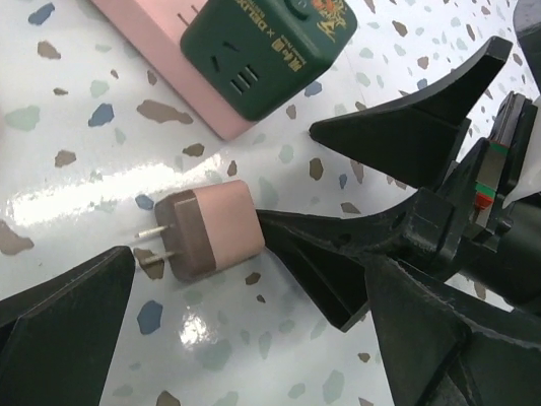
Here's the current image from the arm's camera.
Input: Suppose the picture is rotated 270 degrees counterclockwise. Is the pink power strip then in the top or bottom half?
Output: Top.
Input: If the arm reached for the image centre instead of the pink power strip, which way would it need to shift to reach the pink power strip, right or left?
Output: Left.
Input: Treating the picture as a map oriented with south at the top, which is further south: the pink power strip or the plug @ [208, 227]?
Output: The pink power strip.
